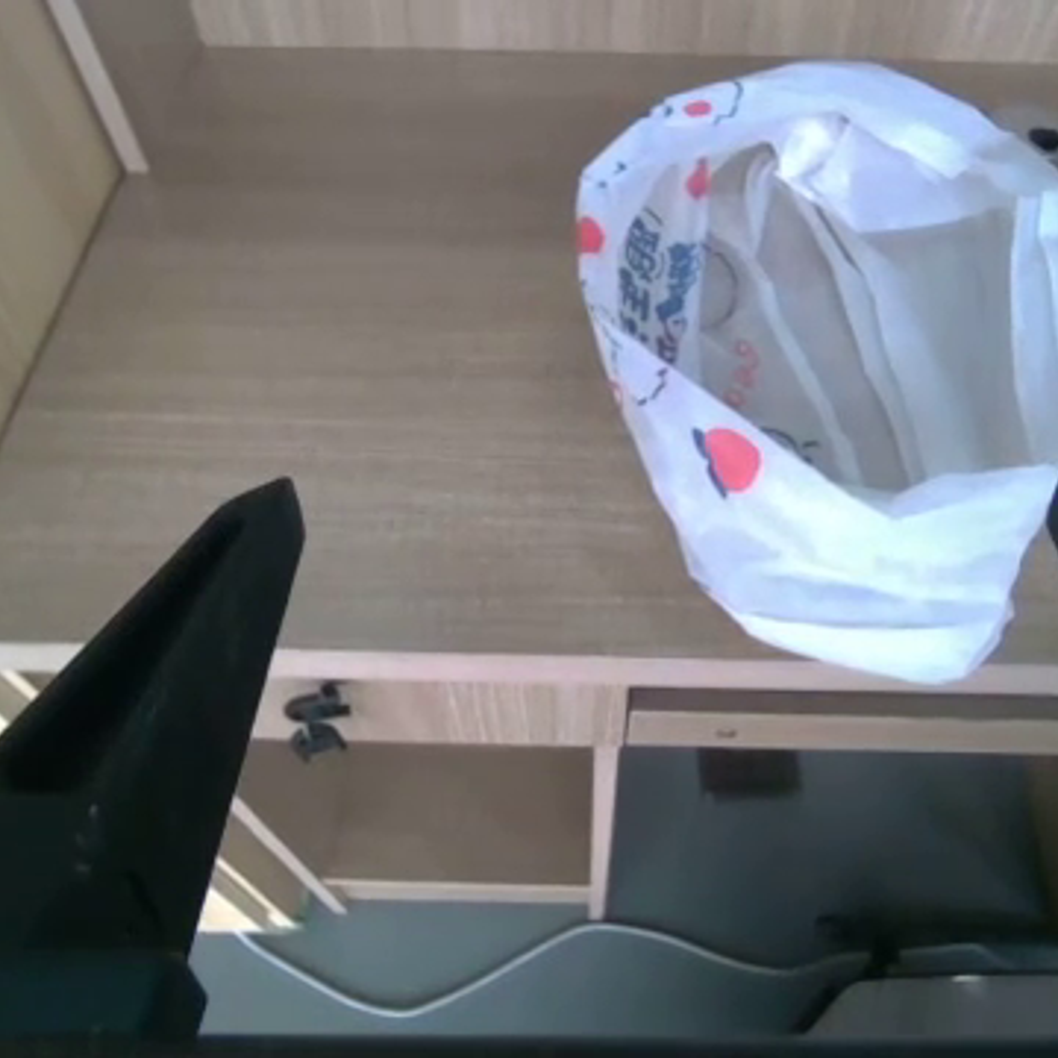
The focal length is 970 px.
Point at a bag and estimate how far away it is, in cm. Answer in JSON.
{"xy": [865, 339], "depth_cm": 51.3}
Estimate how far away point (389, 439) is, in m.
0.482
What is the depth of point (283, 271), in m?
0.546
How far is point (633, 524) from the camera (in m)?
0.457
